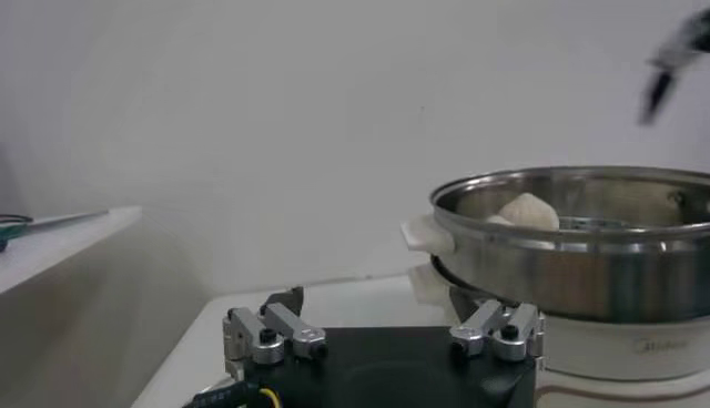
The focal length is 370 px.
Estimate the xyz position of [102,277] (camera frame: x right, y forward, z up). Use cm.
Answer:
(-50.8, 71.6, -13.9)

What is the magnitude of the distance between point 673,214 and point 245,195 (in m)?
0.641

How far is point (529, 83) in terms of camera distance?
66.9 cm

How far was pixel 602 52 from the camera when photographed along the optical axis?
0.662 meters

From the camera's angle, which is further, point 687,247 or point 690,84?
point 690,84

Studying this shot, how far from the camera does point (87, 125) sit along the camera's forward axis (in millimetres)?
647

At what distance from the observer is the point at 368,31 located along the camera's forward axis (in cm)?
63.3

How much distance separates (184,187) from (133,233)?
0.457 ft

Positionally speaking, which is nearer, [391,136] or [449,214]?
[449,214]

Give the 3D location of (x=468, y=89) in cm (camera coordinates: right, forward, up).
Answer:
(20.2, 66.6, 21.6)

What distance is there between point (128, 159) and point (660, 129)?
3.332 feet

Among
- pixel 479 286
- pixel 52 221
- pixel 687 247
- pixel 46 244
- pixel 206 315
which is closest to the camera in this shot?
pixel 687 247

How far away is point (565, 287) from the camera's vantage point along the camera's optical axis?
27.8 centimetres

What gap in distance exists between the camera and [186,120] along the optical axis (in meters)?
0.654

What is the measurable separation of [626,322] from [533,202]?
0.210 meters

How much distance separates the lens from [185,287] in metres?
0.730

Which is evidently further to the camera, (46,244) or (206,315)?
(206,315)

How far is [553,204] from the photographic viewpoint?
0.504 metres

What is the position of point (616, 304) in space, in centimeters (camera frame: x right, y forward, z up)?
(19.1, 26.7, -7.2)

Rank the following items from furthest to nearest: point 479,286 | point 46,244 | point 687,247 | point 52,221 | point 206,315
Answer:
1. point 206,315
2. point 52,221
3. point 46,244
4. point 479,286
5. point 687,247

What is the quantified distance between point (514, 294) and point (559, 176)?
277 mm

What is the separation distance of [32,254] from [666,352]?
2.030 ft

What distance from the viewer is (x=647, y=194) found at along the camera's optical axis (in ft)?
1.444
